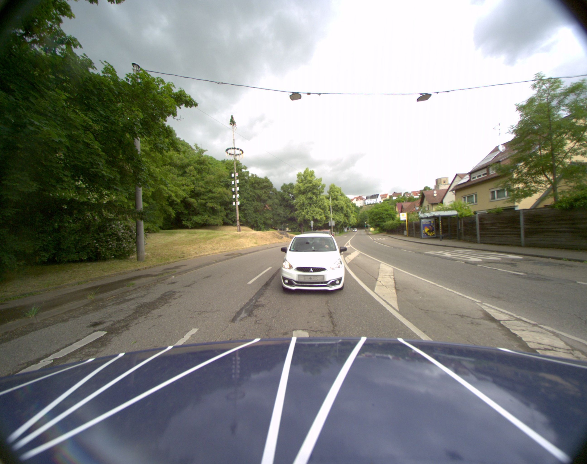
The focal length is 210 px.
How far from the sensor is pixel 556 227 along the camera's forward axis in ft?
32.0

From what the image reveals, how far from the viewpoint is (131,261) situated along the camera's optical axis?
1073 centimetres

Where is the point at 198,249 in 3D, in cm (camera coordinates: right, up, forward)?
(-714, -115, 1530)

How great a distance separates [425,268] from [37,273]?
1549 cm

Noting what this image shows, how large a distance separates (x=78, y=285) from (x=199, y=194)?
33767mm

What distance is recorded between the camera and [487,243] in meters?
13.7

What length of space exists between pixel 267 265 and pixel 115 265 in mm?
7203

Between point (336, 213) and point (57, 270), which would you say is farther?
point (336, 213)

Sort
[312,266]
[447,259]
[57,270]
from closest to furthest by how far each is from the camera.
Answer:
[312,266] < [57,270] < [447,259]

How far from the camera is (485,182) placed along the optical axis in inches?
999

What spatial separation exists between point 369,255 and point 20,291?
1454 centimetres

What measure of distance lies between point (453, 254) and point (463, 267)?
393 centimetres

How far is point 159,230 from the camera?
1003 inches

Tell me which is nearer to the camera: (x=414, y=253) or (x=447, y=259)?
(x=447, y=259)

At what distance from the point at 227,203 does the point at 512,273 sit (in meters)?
45.8

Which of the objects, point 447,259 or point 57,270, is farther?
point 447,259

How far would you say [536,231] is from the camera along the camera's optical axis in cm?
1068

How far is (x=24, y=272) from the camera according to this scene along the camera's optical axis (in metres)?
6.66

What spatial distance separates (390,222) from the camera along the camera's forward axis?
4159 cm

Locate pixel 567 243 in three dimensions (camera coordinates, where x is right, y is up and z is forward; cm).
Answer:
(1240, -43, 936)

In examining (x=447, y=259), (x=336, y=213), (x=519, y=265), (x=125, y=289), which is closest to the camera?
(x=125, y=289)

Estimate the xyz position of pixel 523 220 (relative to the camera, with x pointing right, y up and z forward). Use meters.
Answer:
(12.52, 0.74, 11.29)

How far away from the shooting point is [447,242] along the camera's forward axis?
17427 mm
